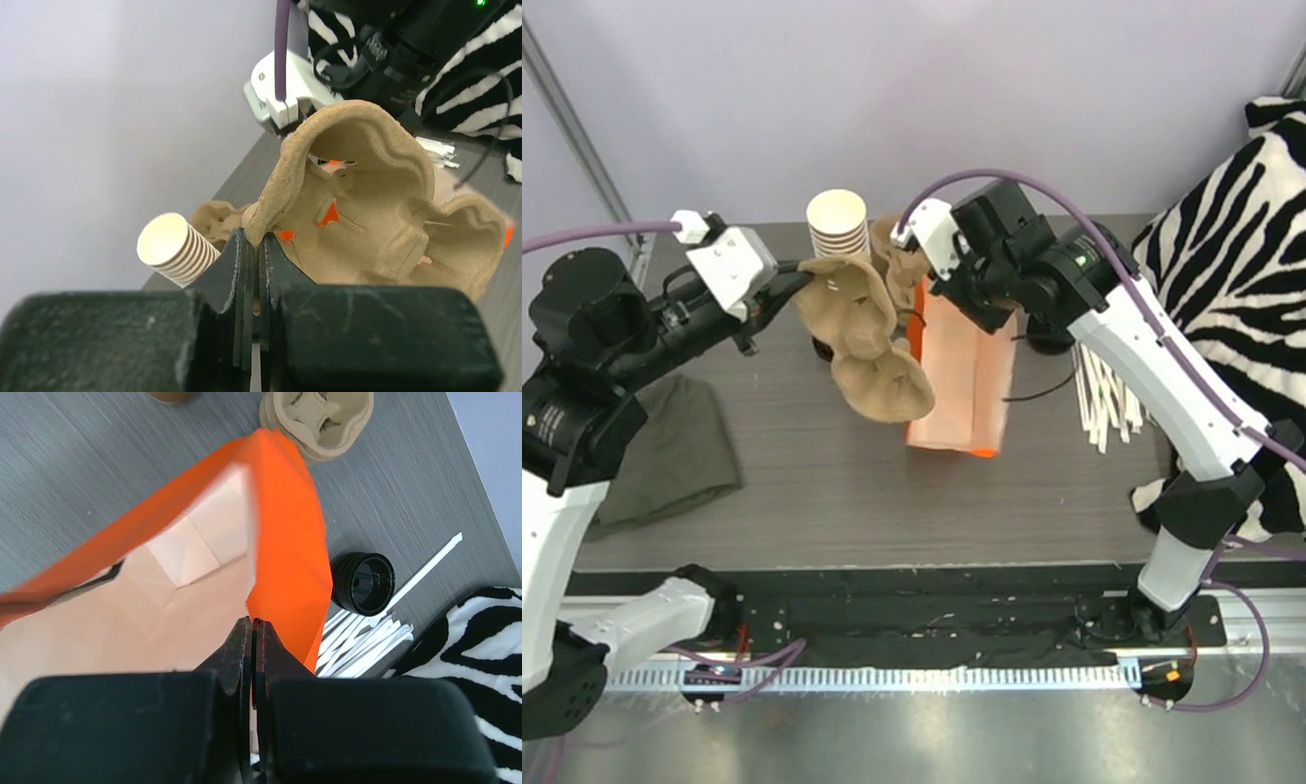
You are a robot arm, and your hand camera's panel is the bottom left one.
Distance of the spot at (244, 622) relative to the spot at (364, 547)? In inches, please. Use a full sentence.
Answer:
The segment joining the spot at (364, 547) and the spot at (244, 622) has a length of 16.2 inches.
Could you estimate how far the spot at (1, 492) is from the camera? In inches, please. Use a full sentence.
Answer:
The z-distance from the camera to the spot at (1, 492) is 13.9 inches.
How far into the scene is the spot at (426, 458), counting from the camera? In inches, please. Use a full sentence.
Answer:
From the lens, the spot at (426, 458) is about 19.9 inches away.
